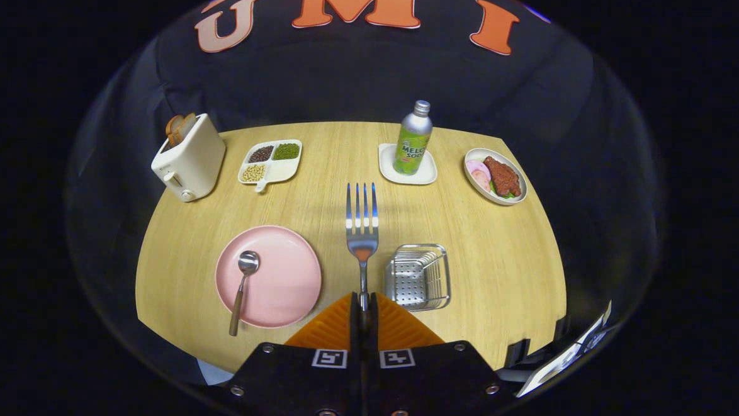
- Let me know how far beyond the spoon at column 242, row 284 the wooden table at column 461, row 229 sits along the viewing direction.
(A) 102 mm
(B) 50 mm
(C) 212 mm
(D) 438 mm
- A
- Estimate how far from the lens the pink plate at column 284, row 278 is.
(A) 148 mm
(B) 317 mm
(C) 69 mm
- B
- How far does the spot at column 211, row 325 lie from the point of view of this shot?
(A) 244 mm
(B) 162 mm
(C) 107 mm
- A
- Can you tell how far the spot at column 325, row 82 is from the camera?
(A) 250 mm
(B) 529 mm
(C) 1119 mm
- B
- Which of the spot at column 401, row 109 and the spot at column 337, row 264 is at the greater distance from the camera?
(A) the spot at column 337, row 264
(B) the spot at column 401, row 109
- B
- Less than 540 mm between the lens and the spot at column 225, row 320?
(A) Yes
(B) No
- A
